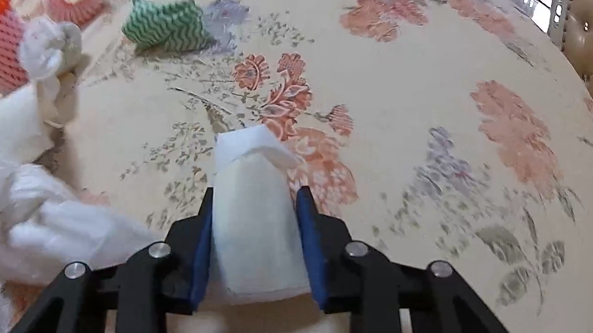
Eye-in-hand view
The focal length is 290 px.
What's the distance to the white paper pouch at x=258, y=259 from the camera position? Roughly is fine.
roughly 9 centimetres
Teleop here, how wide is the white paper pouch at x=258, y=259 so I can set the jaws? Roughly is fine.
roughly 3 centimetres
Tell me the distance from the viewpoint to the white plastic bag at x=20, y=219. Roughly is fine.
roughly 9 centimetres
